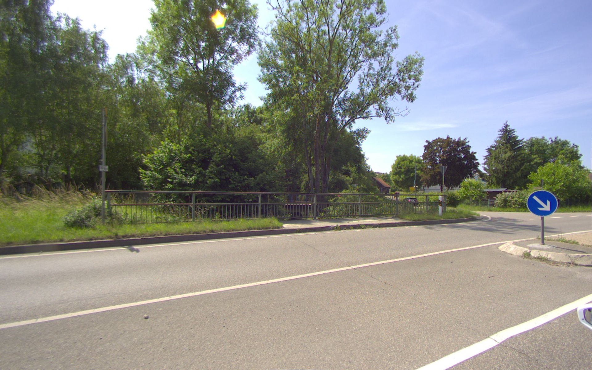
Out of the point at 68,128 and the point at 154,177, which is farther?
the point at 68,128

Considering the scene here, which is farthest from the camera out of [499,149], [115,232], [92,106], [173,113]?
[499,149]

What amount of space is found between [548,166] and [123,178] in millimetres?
38972

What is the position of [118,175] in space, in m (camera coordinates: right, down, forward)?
(-12.30, -0.76, 20.80)

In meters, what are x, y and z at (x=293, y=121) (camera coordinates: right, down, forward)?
(-0.39, -4.70, 22.79)

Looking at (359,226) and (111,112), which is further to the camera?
(111,112)

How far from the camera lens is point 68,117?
1584cm

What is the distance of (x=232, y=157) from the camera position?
1287cm

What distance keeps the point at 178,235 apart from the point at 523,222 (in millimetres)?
14368

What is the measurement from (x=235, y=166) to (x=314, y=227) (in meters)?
6.20

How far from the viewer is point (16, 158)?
15.4 meters

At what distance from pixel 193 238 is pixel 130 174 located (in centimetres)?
1565

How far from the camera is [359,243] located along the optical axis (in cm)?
768

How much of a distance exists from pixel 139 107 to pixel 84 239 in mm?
16105

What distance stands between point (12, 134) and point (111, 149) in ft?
17.9

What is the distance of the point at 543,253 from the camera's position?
6665mm

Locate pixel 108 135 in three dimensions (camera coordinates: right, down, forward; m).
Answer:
(-12.59, -3.33, 20.19)

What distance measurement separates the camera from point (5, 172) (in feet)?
51.6

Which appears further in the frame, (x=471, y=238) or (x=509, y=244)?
(x=471, y=238)

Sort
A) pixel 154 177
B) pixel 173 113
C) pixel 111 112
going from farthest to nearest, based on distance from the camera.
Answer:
pixel 173 113, pixel 111 112, pixel 154 177

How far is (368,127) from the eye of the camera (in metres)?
25.5

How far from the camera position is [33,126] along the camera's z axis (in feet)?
47.0

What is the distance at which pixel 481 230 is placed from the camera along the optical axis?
10643 millimetres
